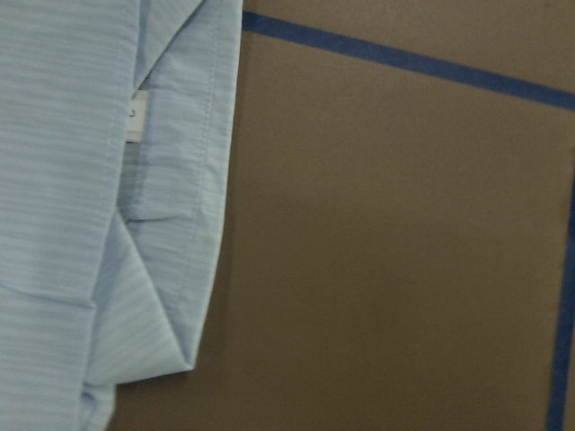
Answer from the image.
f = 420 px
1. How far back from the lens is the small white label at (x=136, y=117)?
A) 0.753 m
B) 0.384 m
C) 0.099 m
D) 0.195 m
D
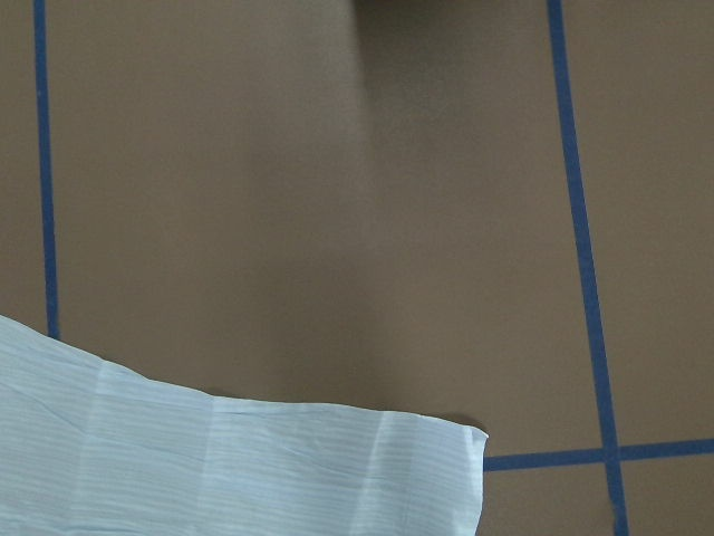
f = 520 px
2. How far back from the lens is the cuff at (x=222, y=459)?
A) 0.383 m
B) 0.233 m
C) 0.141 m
A
